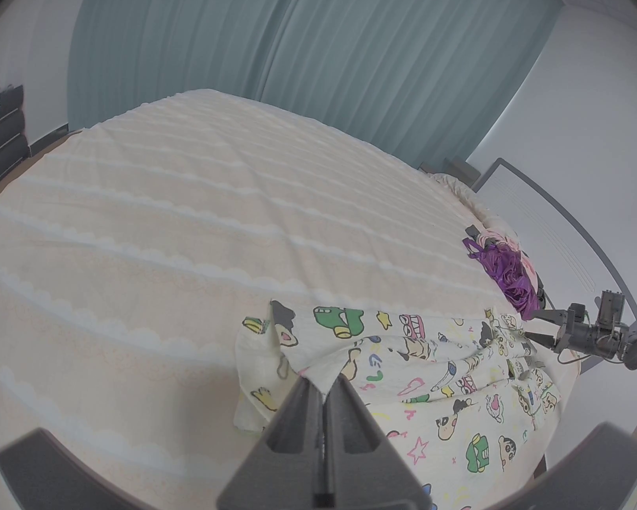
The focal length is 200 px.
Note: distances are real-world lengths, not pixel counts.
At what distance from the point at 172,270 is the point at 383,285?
24.0cm

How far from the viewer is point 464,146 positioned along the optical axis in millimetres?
1436

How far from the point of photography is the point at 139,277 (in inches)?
5.55

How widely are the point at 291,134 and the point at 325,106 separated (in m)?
0.815

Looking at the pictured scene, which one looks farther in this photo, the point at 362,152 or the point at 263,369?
the point at 362,152

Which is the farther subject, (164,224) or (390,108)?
(390,108)

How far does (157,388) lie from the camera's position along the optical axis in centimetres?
9.6

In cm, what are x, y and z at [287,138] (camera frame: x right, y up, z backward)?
(-9.2, 34.2, -55.3)

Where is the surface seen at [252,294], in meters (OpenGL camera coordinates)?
(-0.060, -0.035, -0.178)

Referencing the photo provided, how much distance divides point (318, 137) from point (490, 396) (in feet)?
2.701

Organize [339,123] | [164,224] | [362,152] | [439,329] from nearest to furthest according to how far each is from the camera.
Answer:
[164,224] < [439,329] < [362,152] < [339,123]

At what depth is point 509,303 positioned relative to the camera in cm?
43.4

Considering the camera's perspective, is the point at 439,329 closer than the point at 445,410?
No

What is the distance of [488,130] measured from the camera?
1.281 metres

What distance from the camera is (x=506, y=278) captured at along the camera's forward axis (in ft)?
1.517

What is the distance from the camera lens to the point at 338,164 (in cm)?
55.0

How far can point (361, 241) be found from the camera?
31.2 centimetres

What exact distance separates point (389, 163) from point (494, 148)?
48.14 inches

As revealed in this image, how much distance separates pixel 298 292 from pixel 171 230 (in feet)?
0.493

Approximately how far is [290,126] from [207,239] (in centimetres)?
65.9

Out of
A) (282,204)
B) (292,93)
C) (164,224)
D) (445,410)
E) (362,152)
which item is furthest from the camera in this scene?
(292,93)

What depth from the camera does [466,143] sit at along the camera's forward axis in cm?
141.0

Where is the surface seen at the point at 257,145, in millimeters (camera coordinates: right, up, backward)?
(-142, 256, -435)
